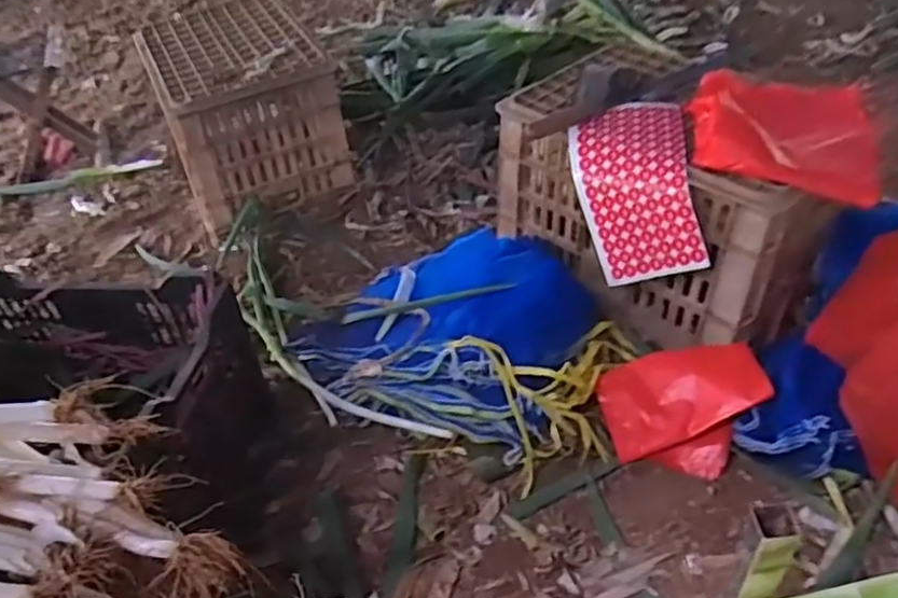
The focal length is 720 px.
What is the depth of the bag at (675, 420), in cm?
101.1
